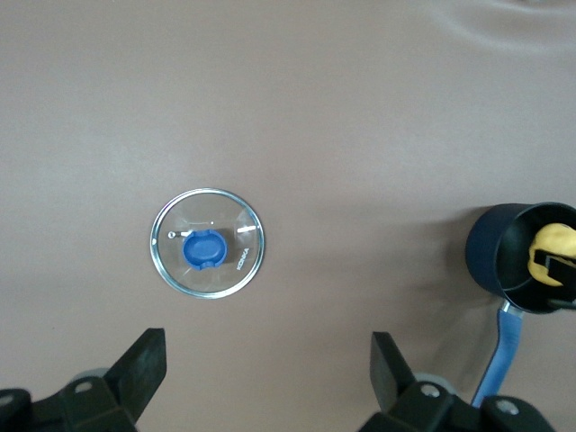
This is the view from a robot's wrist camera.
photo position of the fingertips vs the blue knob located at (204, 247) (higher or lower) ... lower
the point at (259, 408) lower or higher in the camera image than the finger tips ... lower
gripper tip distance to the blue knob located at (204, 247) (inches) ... 14.0
